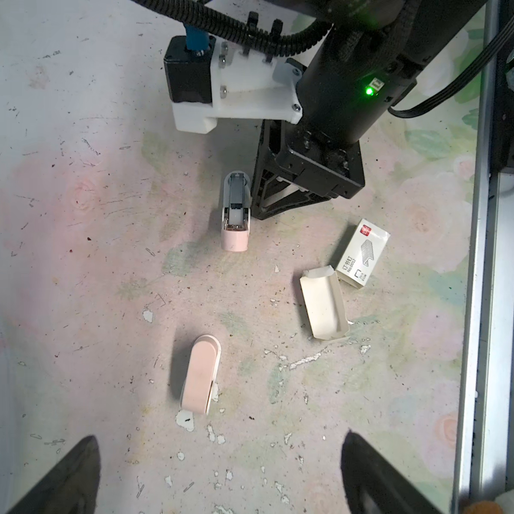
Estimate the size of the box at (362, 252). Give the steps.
Physical span: about 5.8 cm
Opposite edges: (347, 282), (376, 225)
Span in pixels = sqrt((376 - 347)^2 + (282 - 225)^2) = 64 px
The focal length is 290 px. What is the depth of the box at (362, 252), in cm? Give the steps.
Depth = focal length * physical span / span in pixels = 290 * 5.8 / 64 = 26.3 cm
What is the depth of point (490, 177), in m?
0.290
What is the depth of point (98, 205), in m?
0.310
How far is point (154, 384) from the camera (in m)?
0.282
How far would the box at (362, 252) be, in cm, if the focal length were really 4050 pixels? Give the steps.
Depth = focal length * physical span / span in pixels = 4050 * 5.8 / 64 = 367.0 cm
